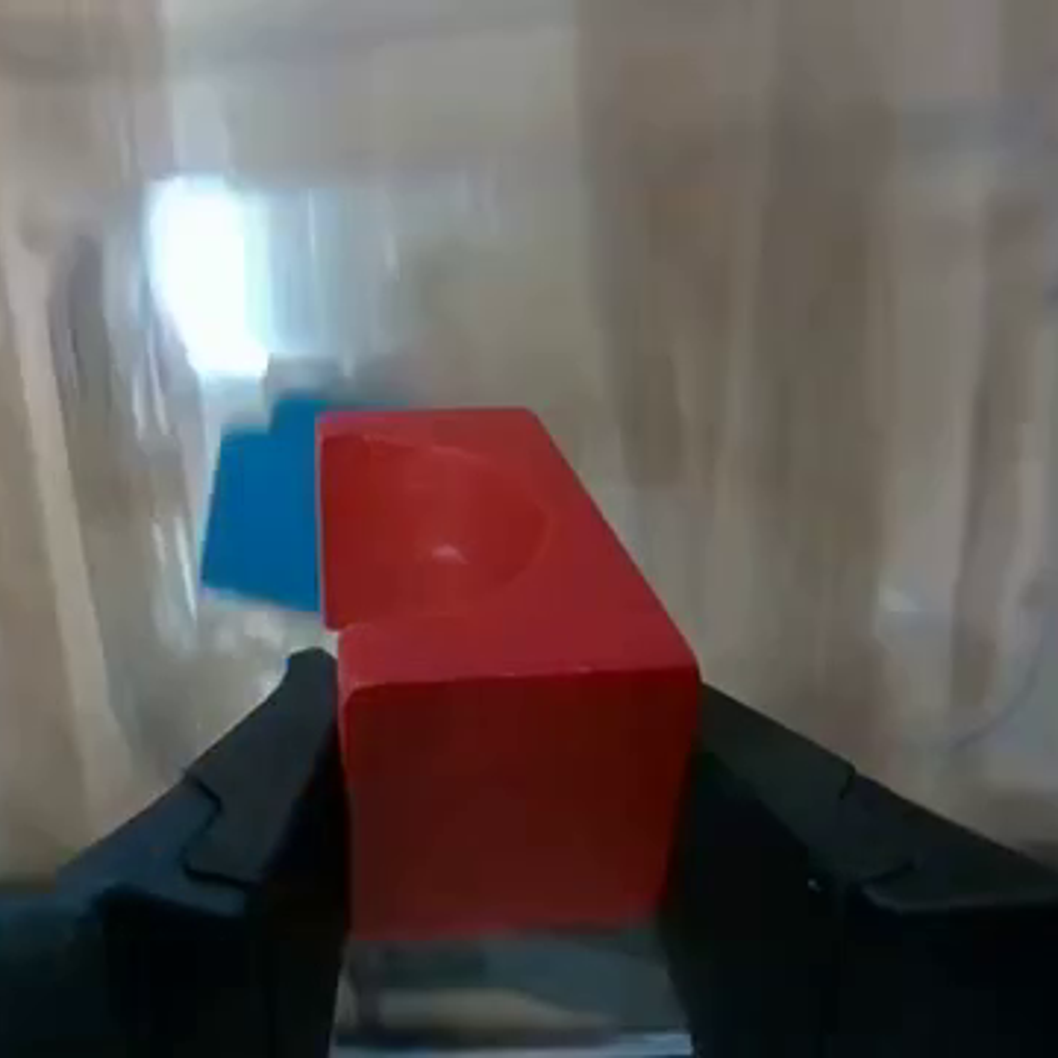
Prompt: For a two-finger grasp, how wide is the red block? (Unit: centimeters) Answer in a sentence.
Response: That'd be about 2.9 centimeters.

